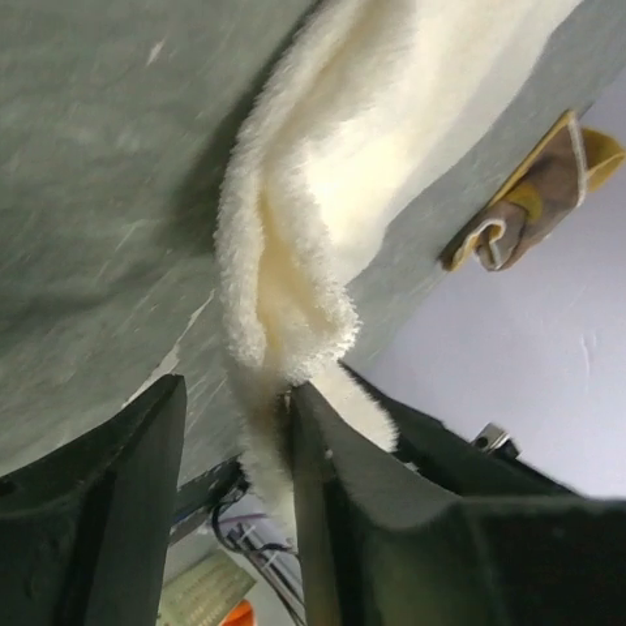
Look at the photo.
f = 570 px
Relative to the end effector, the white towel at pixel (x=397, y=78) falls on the right.
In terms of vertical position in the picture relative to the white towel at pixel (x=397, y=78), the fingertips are further down.
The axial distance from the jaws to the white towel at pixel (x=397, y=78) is 5.4 cm.
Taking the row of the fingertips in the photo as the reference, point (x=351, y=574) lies below it.
